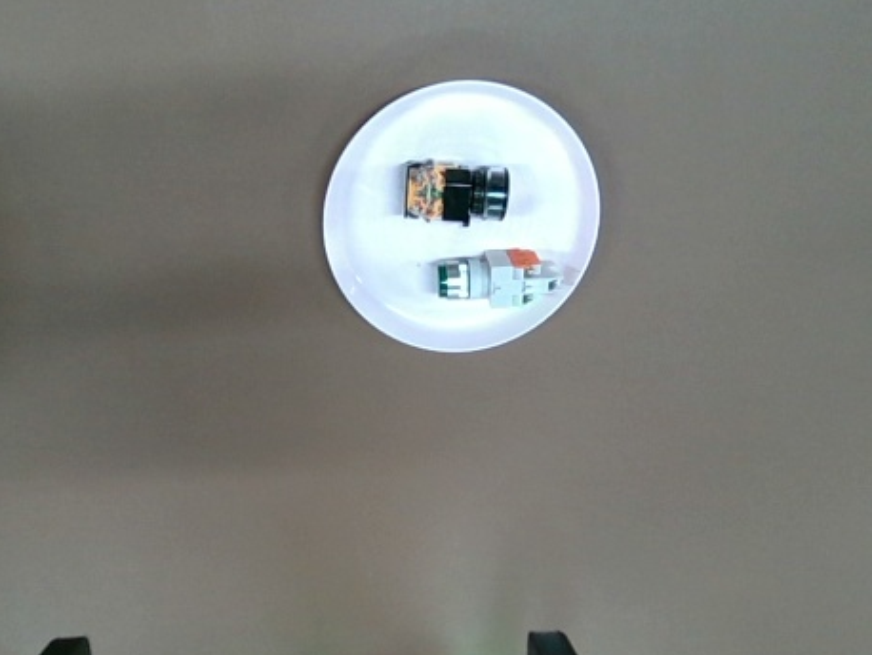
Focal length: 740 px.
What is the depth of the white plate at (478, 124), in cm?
49.7
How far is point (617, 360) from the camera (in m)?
0.555
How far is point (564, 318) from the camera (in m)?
0.541
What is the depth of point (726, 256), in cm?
51.7
